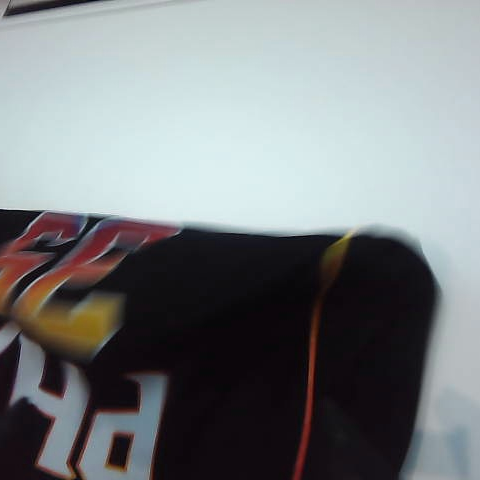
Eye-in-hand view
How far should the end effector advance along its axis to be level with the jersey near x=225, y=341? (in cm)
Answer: 12.3 cm
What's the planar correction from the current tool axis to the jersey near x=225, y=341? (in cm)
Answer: 0.9 cm right, then 9.9 cm down
